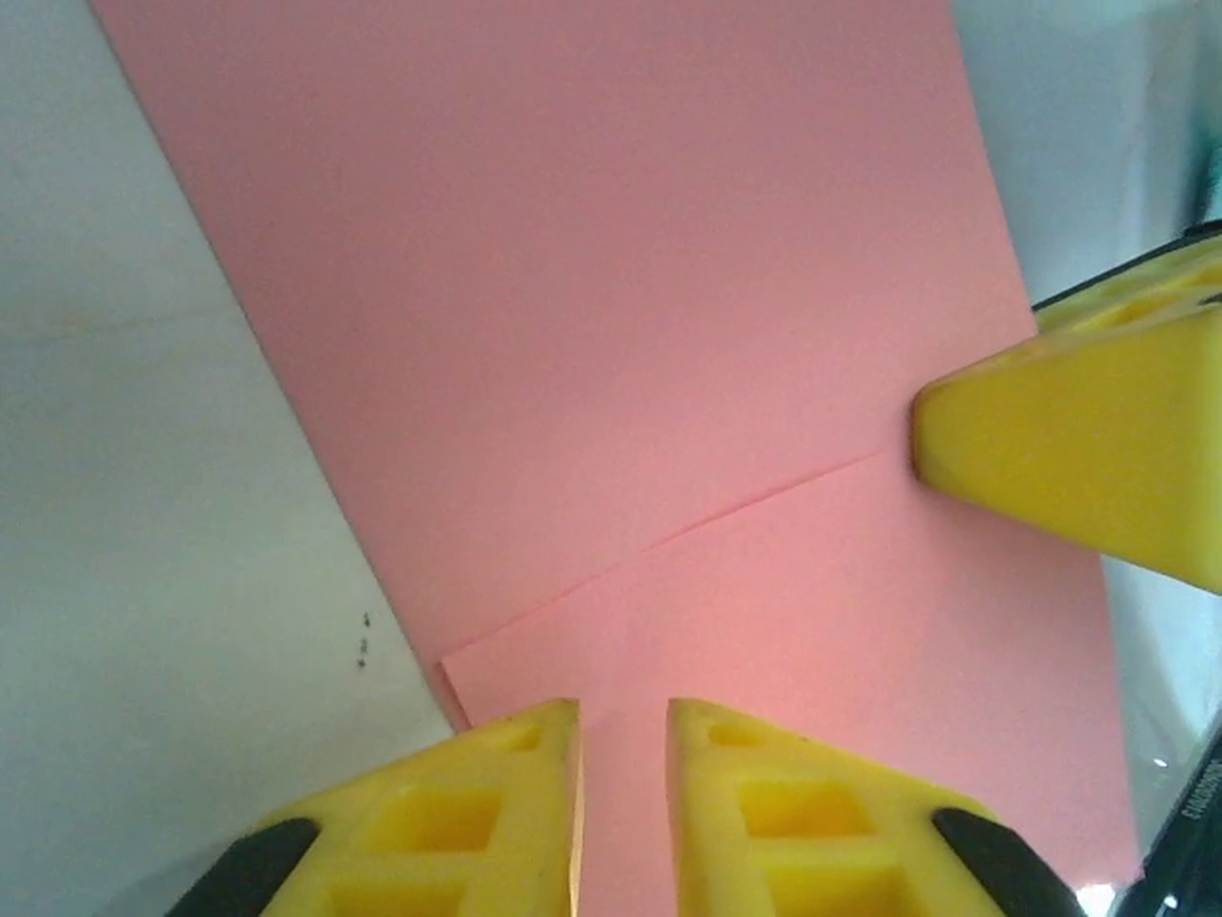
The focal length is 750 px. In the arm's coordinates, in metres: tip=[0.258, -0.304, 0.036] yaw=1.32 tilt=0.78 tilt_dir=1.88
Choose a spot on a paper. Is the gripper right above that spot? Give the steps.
Paper: pixel (611, 325)
Where the gripper would land: (536, 692)
Gap right in the picture ≈ 0.013 m
Gap up in the picture ≈ 0.053 m
Picture right, in the arm's axes = (cos(yaw), sin(yaw)) = (cos(1.32), sin(1.32)) = (0.248, 0.969)
Picture up, in the arm's axes = (-sin(yaw), cos(yaw)) = (-0.969, 0.248)
Move = gap right * picture right + gap up * picture up = 0.013 * (0.248, 0.969) + 0.053 * (-0.969, 0.248) = (-0.048, 0.026) m
Target = tip + move = (0.258, -0.304) + (-0.048, 0.026) = (0.210, -0.278) m
Distance to move = sqrt((-0.048)^2 + 0.026^2) = 0.055 m
Lined up (within 0.02 m)? 0.055 >= 0.02, so no
